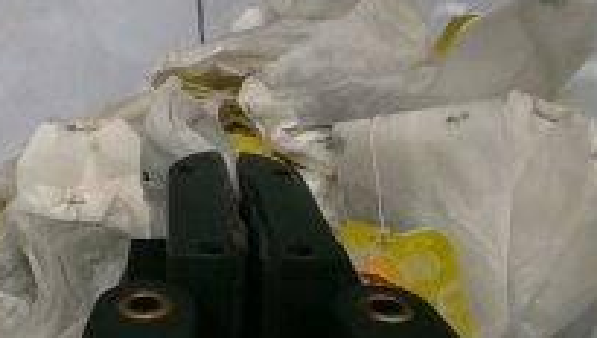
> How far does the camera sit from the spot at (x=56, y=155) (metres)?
About 0.160 meters
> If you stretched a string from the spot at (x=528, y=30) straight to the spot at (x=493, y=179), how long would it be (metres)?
About 0.036 meters
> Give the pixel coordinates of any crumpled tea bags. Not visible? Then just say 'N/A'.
(x=374, y=150)
